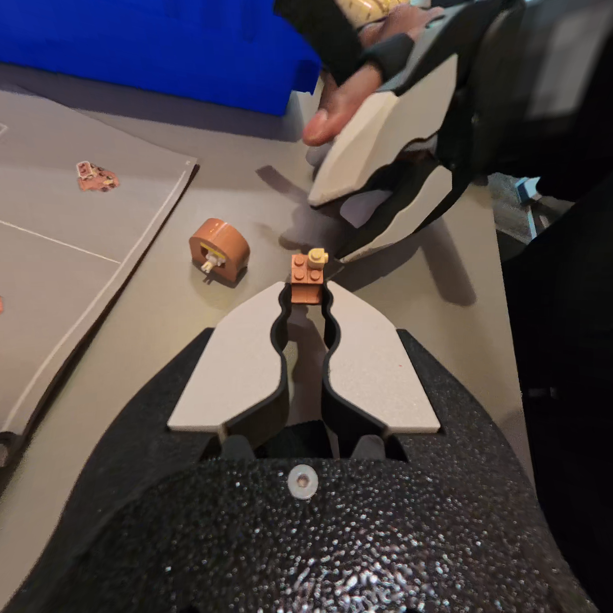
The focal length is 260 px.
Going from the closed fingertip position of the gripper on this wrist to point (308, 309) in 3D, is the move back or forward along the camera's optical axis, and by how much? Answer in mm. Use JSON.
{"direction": "forward", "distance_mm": 35}

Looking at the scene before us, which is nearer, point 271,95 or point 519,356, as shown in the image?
point 271,95

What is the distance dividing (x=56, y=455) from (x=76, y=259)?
0.321ft

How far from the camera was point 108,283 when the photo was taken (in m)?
0.142

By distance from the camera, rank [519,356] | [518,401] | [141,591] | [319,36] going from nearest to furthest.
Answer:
[141,591], [319,36], [518,401], [519,356]

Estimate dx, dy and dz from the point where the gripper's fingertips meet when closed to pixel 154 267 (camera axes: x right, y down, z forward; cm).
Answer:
(-9.2, -1.3, 1.4)

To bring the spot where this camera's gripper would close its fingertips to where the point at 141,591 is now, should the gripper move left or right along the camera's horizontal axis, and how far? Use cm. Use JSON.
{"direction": "left", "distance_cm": 2.3}

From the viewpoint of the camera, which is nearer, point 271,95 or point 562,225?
point 271,95

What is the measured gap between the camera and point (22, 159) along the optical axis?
0.504ft

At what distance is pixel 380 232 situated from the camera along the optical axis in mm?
149

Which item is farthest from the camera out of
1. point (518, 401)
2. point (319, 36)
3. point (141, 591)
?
point (518, 401)

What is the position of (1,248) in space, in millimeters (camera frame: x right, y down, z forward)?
(-158, -30, 133)

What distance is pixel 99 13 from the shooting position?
15.6cm

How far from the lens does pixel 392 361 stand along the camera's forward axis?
0.264 feet

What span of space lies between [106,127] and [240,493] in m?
0.241

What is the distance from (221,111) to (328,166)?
0.537 feet

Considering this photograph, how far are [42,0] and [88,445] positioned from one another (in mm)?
248

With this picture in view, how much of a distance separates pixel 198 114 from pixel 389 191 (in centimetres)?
16.8

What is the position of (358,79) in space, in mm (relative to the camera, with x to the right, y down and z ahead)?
(26, -112, 127)

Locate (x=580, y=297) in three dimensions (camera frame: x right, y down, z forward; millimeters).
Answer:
(225, -7, 211)

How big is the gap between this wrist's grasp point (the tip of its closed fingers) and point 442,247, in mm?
168

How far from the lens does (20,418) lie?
0.360 ft

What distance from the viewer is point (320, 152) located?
0.722ft

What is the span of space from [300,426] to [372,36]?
23.4cm

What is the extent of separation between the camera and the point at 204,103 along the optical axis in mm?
216

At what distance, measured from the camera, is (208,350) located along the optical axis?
8.4 centimetres

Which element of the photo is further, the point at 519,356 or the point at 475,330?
the point at 519,356
